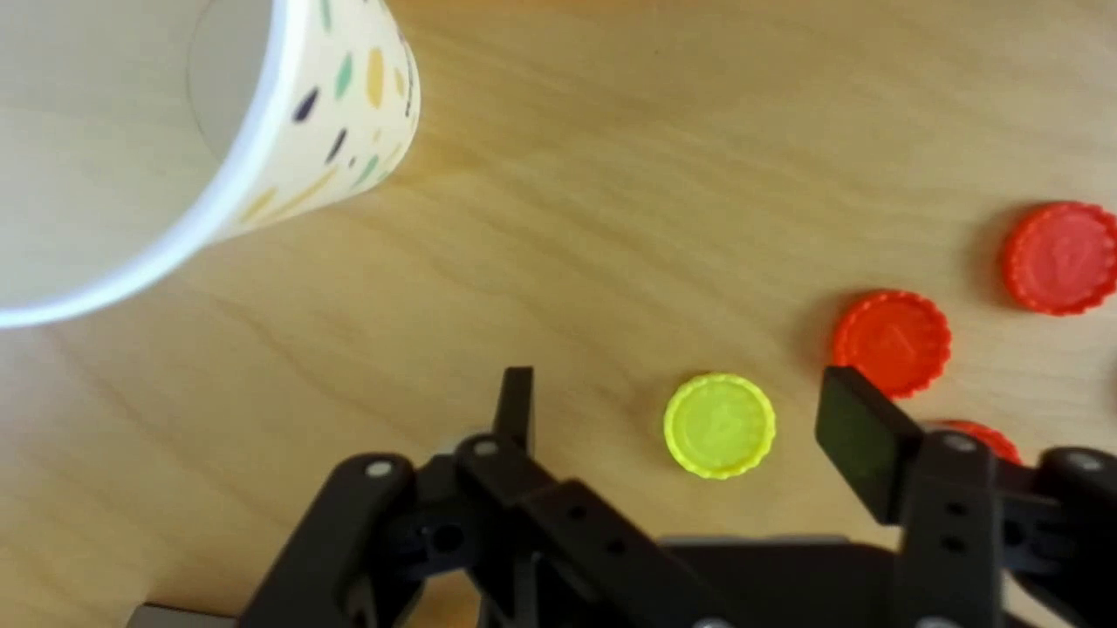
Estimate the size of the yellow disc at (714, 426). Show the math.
Actual size ~ 3.2 cm
Edges: (664, 426), (774, 426)
Size in the image = 774 - 664 = 110 px
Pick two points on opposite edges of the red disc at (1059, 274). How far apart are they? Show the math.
Actual size ~ 3.1 cm
Edges: (1059, 202), (1059, 315)
Size in the image = 315 - 202 = 113 px
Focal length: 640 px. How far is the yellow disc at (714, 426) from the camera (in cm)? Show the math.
Depth = focal length * actual size / size in the image = 640 * 3.2 / 110 = 18.6 cm
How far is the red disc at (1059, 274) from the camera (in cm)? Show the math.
Depth = focal length * actual size / size in the image = 640 * 3.1 / 113 = 17.6 cm
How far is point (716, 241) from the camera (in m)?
0.180
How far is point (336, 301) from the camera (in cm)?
19.0
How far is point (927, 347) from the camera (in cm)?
18.1
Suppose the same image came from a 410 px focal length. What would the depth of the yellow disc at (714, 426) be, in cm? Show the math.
Depth = focal length * actual size / size in the image = 410 * 3.2 / 110 = 11.9 cm
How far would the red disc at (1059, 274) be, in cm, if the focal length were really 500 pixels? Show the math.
Depth = focal length * actual size / size in the image = 500 * 3.1 / 113 = 13.7 cm
